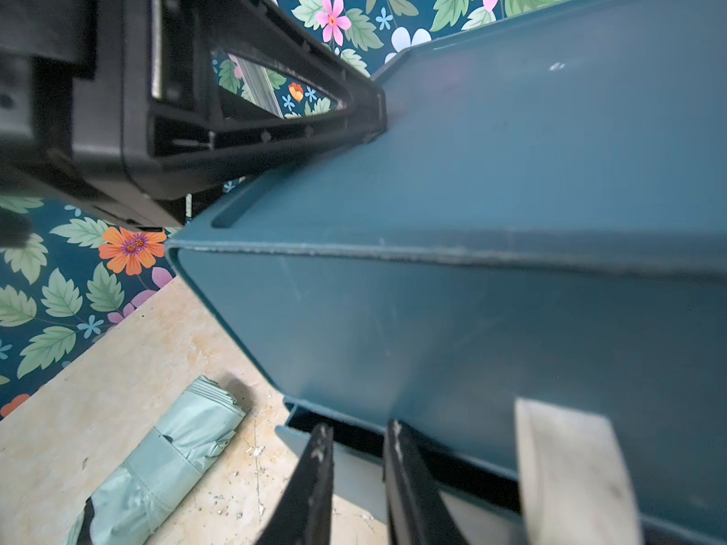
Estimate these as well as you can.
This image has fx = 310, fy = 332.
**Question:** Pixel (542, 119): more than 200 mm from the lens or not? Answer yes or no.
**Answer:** No.

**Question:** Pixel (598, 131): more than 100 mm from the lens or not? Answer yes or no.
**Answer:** No.

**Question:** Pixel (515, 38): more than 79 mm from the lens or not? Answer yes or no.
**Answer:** Yes.

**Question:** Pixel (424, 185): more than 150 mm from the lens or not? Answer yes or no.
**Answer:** No.

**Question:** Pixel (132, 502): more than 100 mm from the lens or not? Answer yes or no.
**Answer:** Yes.

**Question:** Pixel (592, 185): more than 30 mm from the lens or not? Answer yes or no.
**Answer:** Yes.

